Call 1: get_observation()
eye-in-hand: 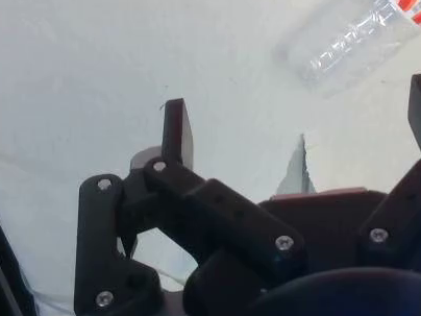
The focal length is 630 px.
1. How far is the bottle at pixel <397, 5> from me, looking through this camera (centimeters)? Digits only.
51.8
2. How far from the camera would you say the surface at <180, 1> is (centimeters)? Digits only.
58.2
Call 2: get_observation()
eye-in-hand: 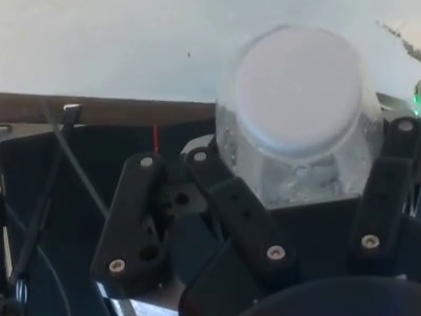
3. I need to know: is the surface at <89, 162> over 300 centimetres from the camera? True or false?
False
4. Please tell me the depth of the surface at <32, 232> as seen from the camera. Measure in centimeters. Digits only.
104.6
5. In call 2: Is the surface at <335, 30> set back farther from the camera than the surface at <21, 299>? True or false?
False
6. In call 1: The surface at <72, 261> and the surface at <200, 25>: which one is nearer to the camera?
surface at <200, 25>
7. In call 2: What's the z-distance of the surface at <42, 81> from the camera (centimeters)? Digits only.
60.2
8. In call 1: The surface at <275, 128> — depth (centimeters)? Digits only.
68.3
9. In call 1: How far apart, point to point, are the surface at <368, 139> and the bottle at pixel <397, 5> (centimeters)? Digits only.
20.4
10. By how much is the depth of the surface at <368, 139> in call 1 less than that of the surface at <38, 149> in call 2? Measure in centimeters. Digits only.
114.3
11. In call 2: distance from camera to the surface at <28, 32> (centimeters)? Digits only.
41.9
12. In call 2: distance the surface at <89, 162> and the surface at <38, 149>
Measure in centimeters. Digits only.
24.6
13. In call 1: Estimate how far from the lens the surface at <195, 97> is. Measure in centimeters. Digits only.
65.4
